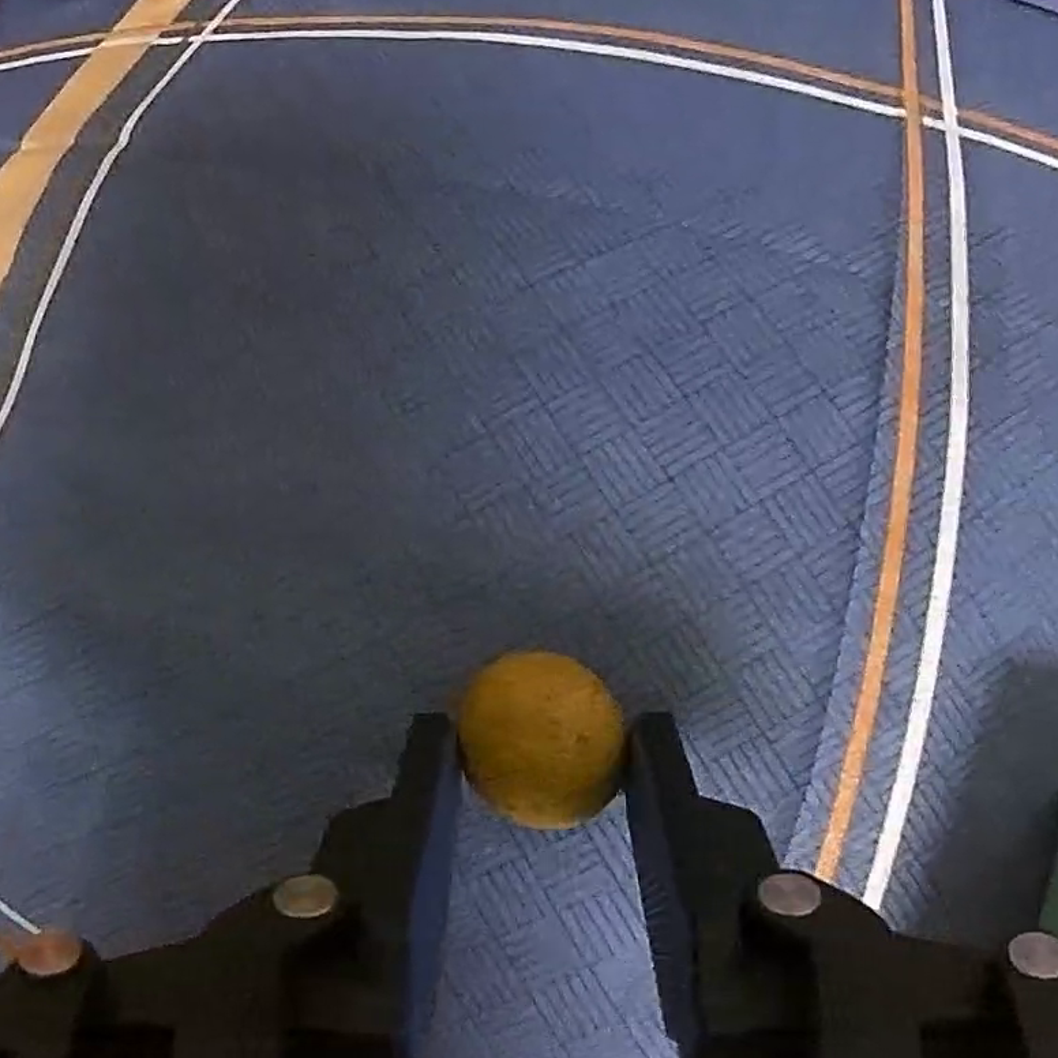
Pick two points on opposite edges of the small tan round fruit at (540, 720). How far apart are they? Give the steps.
Physical span ≈ 2.7 cm
Edge pixels: (540, 649), (540, 829)
Span in pixels = 829 − 649 = 180 px
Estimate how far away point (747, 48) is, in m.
0.171
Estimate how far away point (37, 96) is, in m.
0.203
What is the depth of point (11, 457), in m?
0.160
